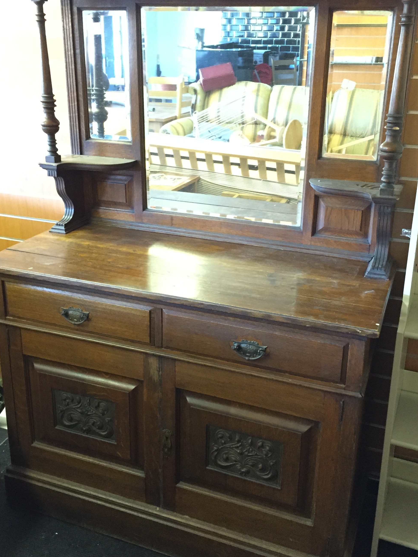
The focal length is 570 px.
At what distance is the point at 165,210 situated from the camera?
2.14 m

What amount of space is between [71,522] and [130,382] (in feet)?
2.19

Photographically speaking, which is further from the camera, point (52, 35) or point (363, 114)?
point (52, 35)

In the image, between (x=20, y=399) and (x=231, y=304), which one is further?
(x=20, y=399)

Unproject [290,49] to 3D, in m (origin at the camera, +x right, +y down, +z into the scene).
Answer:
(0.26, -0.73, 1.79)

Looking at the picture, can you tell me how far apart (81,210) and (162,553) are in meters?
1.28

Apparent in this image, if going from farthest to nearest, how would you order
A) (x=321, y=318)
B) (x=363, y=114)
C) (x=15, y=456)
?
1. (x=15, y=456)
2. (x=363, y=114)
3. (x=321, y=318)

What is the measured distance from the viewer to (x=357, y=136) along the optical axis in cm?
182

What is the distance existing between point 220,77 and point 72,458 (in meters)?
1.42

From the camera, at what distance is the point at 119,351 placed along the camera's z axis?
1812mm

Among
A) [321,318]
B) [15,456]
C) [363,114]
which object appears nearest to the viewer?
[321,318]

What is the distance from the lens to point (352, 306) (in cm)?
159

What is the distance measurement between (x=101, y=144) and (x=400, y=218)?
3.65 feet

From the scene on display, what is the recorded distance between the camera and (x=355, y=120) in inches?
70.9

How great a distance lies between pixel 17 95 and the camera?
2.35 m

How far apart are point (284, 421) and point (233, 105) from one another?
1.04 meters

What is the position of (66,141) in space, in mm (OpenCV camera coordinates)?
(-579, -557, 2306)

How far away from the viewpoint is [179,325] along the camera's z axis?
1695mm

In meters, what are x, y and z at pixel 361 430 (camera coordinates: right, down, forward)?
(0.48, 0.48, 1.84)

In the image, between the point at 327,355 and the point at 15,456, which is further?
the point at 15,456

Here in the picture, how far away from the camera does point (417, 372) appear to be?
6.85 feet

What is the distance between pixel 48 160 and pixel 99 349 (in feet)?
2.38

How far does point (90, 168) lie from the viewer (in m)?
2.06
